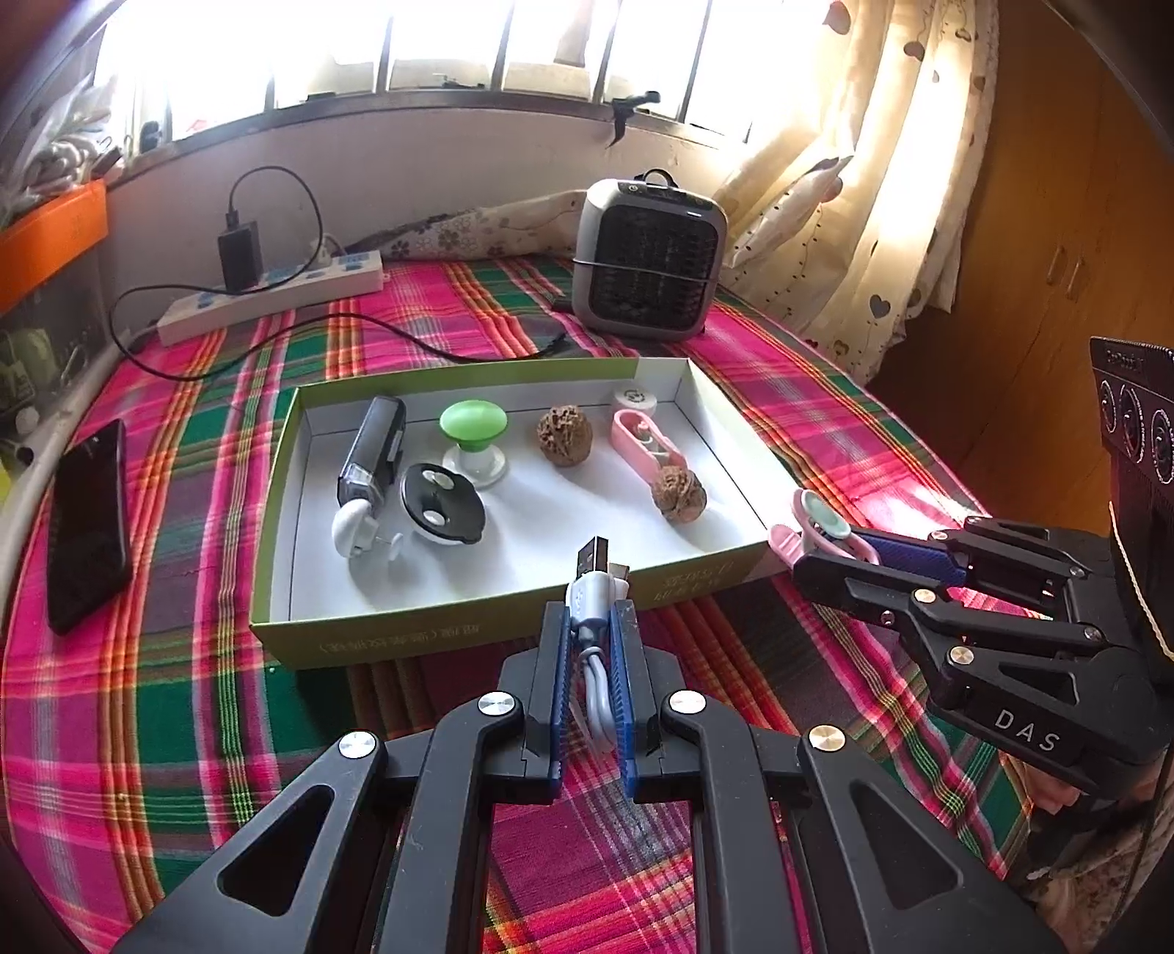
A gripper closing on the walnut seen at 564,428 needs an opening of about 3 cm.
Looking at the green knob seen at 475,425 and the white power strip seen at 348,276, the camera sits closer to the green knob.
